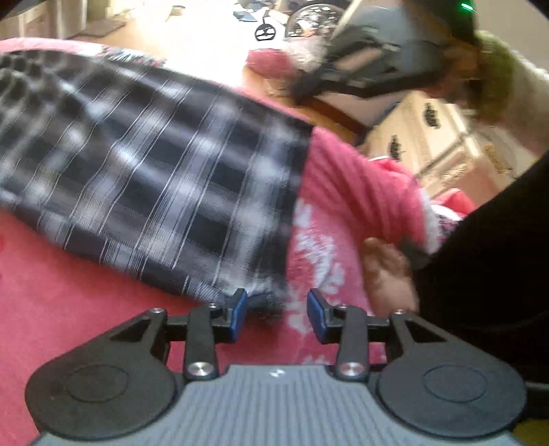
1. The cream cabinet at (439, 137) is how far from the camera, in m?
0.567 m.
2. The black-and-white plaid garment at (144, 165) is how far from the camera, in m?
0.175 m.
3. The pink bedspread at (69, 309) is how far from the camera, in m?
0.120 m.
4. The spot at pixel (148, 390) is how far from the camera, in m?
0.048 m.
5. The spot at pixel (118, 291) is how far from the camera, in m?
0.140 m.
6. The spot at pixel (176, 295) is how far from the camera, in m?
0.156 m.
